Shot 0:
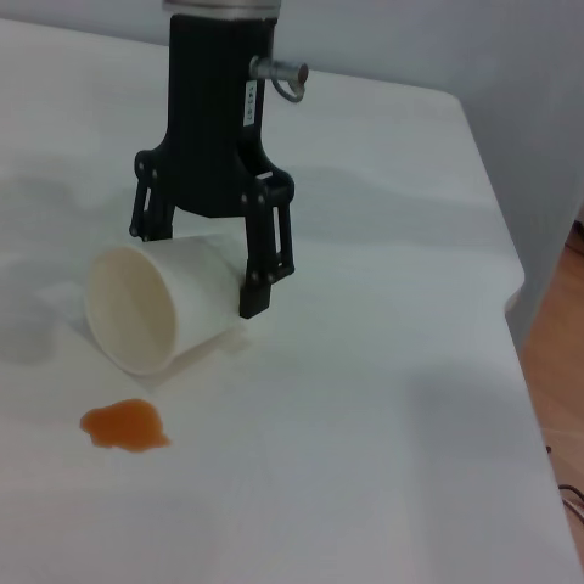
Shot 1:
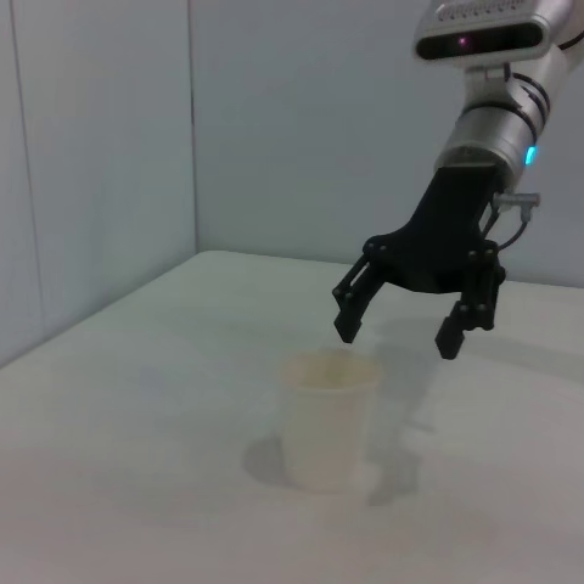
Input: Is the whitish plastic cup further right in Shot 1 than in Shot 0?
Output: yes
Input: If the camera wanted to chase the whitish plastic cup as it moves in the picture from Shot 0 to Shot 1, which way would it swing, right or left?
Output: right
